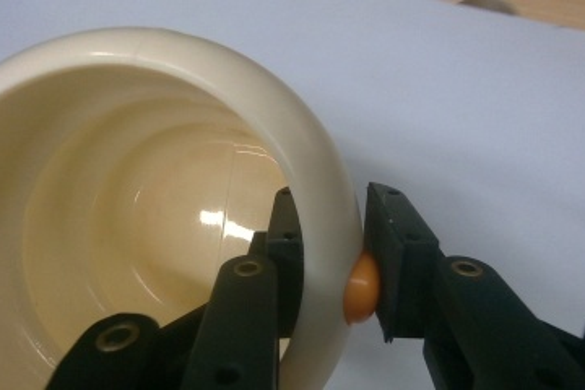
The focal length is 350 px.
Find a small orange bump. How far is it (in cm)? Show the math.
Position in the image: (361, 298)
Edges: (362, 254), (362, 320)
Size in pixels = 320 - 254 = 66 px
Real size ≈ 1.5 cm
Depth = focal length * real size / size in pixels = 350 * 1.5 / 66 = 8.0 cm
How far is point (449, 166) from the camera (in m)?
0.213
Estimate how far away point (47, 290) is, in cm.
13.3
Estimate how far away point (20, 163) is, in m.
0.112
